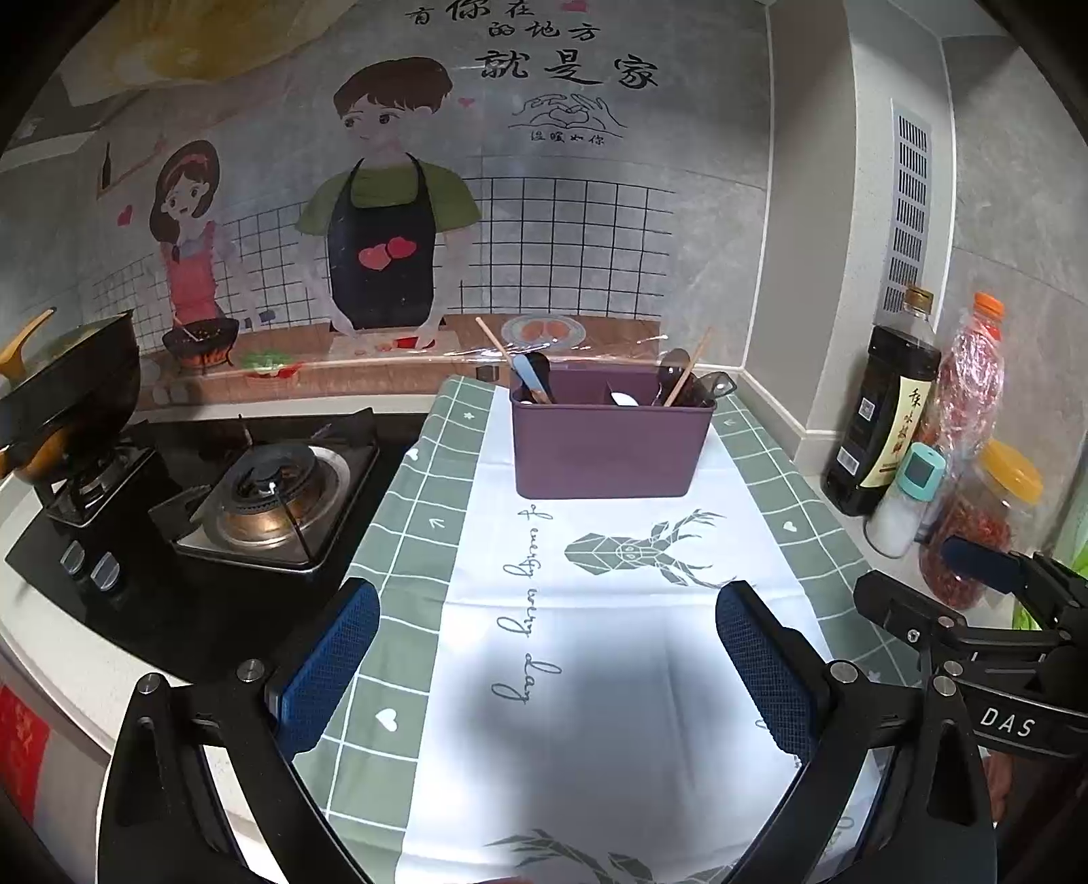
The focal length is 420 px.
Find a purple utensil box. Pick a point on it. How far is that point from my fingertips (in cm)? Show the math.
Where the fingertips would meet: pixel (545, 568), depth ≈ 13.1 cm
Purple utensil box: pixel (579, 446), depth ≈ 38.1 cm
Forward = object depth − fingertip depth = 38.1 − 13.1 = 25.0 cm
Right of the fingertips ≈ 3.1 cm
Down from the fingertips ≈ -4.7 cm
Straight-line distance = √(forward² + right² + down²) = √(25.0² + 3.1² + (-4.7)²) = 25.6 cm
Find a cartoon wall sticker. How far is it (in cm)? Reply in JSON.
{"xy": [379, 216], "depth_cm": 46.9}
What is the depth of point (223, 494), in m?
0.335
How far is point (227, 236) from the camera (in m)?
0.447
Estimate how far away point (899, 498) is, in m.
0.313
